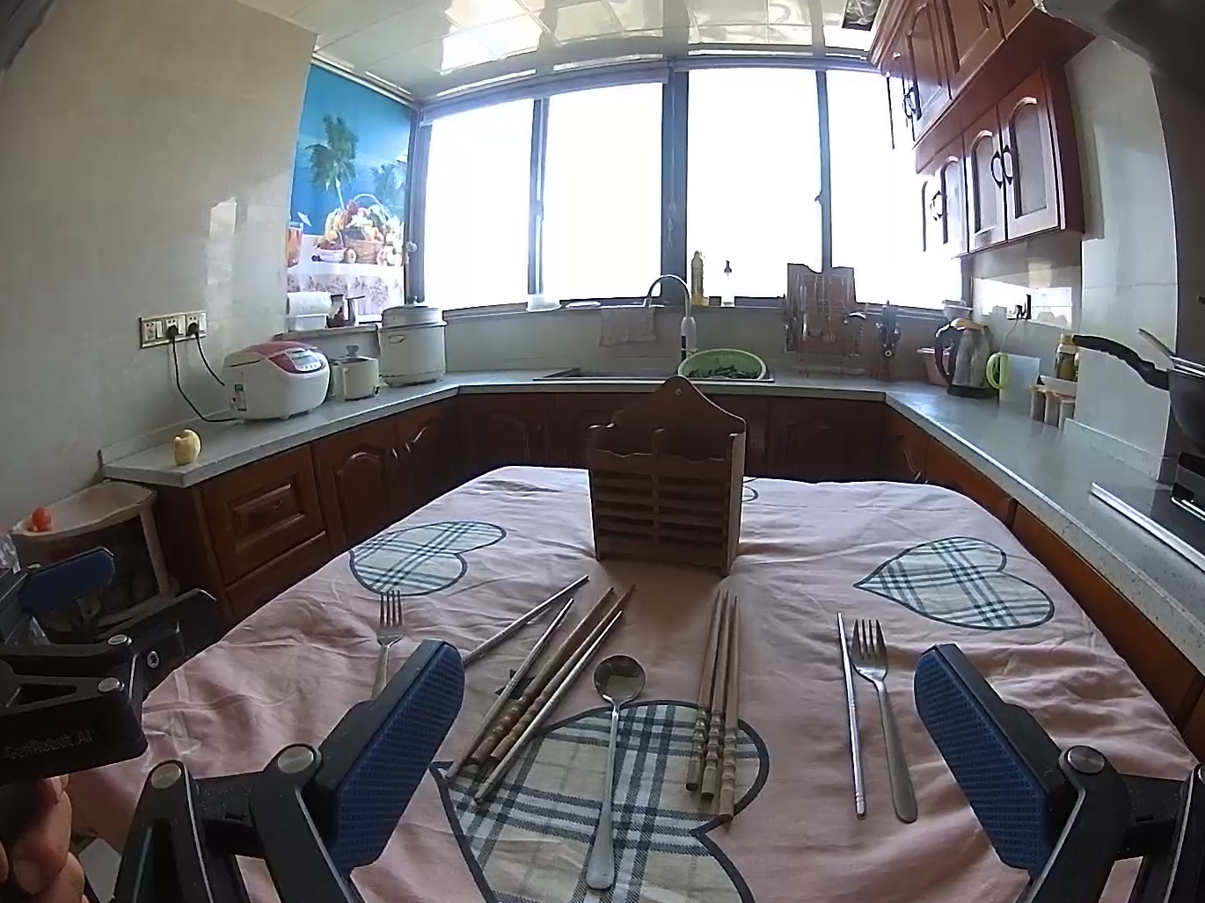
Which one, the spoon located at column 612, row 754 or the fork located at column 880, row 710, is not the rightmost of the two? Format: JSON
=> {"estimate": "the spoon"}
To wedge a folded napkin into the gap between the fork located at column 880, row 710 and the spoon located at column 612, row 754, which side of the spoon located at column 612, row 754 should it go against, from the camera's view: left or right? Format: JSON
=> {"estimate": "right"}
